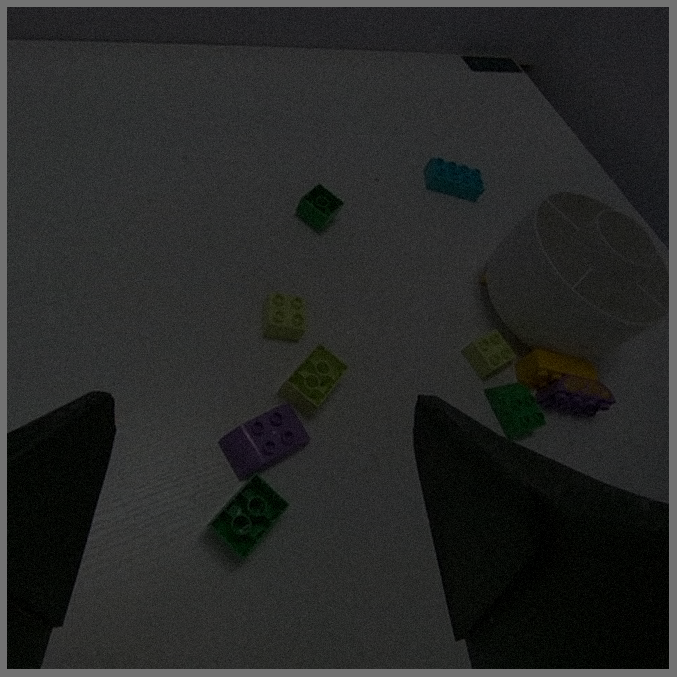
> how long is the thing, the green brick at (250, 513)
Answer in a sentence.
It's about 1.8 inches long.
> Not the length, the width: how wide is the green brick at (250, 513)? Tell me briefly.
About 1.3 inches across.
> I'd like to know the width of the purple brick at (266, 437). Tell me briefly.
Roughly 1.3 inches.
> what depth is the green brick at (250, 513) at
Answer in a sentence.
That's 13.9 inches.
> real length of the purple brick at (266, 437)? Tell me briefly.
close to 2.4 inches
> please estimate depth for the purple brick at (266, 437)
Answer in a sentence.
I'd estimate 15.2 inches.
